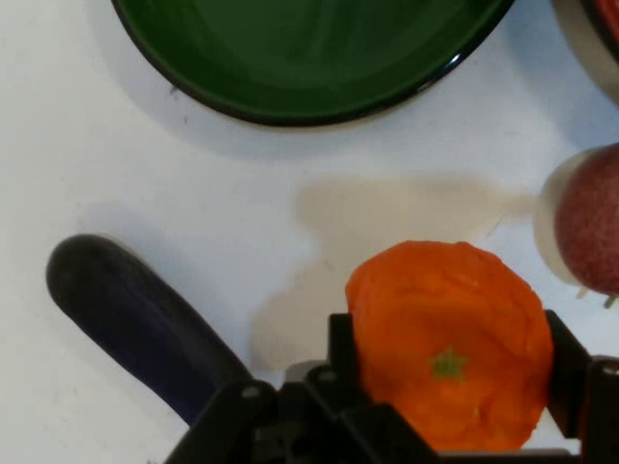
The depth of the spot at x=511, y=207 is 32 cm.
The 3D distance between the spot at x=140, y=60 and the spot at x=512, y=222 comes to 22 cm.
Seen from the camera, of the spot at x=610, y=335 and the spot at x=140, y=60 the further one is the spot at x=140, y=60.
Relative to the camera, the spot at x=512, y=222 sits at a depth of 32 cm.
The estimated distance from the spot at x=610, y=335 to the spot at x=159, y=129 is 26 cm.
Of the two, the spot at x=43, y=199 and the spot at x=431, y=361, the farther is the spot at x=43, y=199.
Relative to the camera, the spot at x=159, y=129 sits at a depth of 37 cm.
